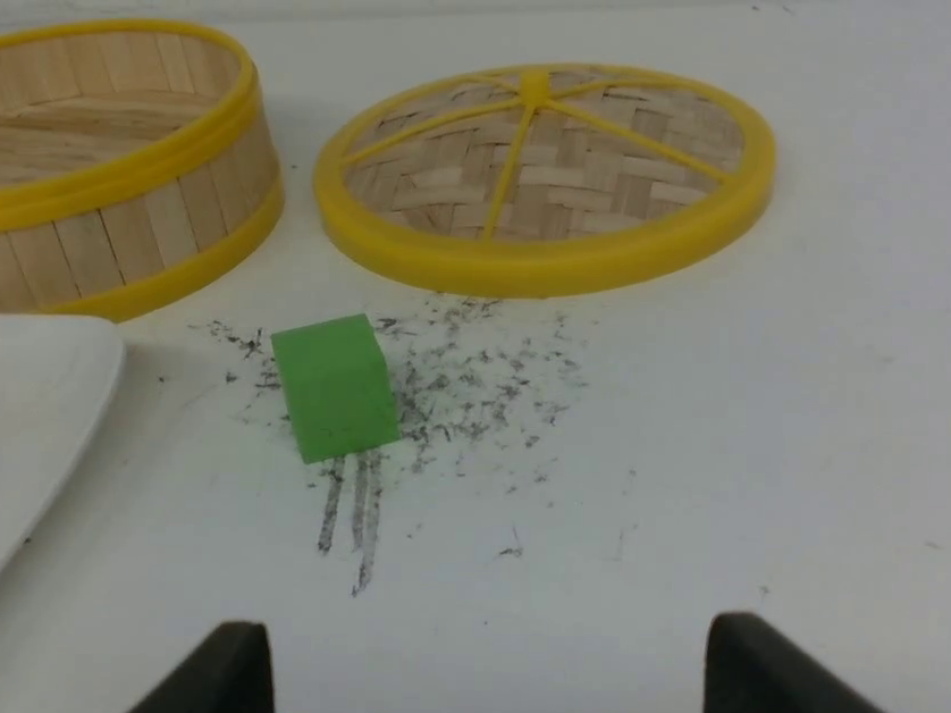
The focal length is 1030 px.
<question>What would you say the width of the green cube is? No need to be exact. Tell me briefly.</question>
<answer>roughly 3 cm</answer>
